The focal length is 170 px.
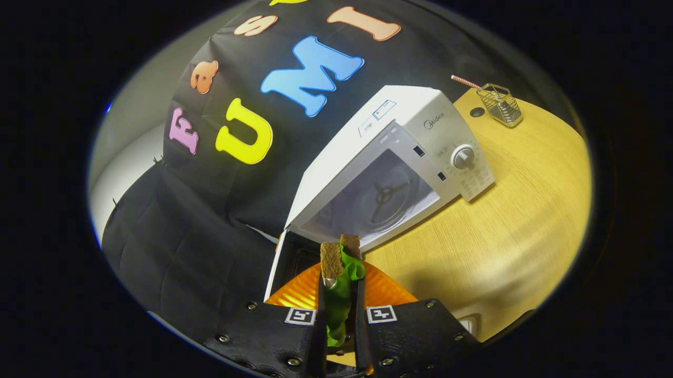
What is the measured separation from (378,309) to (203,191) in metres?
1.238

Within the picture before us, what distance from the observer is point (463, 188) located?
240mm

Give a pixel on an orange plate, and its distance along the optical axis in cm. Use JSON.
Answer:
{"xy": [299, 291], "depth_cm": 8.6}

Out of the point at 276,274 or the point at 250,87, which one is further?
the point at 250,87

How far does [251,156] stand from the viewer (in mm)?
724

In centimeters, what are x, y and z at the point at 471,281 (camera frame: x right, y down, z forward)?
(22.3, 16.7, 19.1)

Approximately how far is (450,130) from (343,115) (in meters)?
0.490

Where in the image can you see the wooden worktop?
(515, 226)

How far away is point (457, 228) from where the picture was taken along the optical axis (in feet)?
0.897

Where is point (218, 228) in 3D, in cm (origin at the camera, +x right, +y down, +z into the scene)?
(-75.4, 22.9, 84.8)

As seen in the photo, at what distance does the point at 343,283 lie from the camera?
96 mm

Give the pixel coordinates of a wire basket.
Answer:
(500, 105)

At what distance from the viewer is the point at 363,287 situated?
90 millimetres

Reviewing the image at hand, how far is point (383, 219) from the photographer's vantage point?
0.408 m

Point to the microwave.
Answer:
(400, 157)

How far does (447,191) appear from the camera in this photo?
259mm

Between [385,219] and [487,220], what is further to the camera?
[385,219]

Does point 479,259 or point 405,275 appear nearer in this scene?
point 479,259

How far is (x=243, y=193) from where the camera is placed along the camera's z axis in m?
0.867

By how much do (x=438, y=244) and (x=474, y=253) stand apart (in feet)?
0.279

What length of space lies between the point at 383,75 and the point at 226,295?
1.353 m
